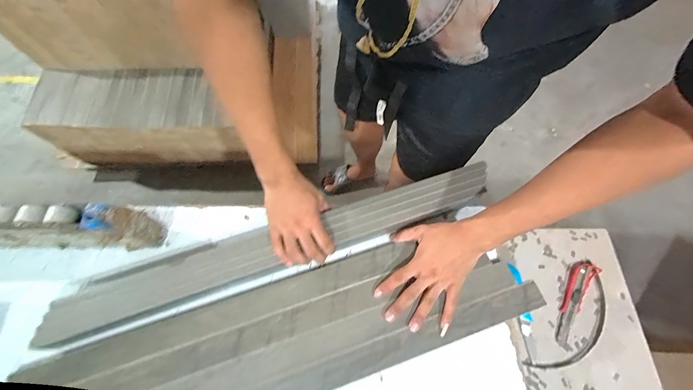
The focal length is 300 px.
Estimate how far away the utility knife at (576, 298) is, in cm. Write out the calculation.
Edge pixels: (593, 263), (555, 341)
Physical size across the line of sight ≈ 18.6 cm
Size in pixels = √((593 − 555)² + (341 − 263)²) = 87 px
Depth = focal length × physical size / size in pixels = 300 × 18.6 / 87 = 64.1 cm
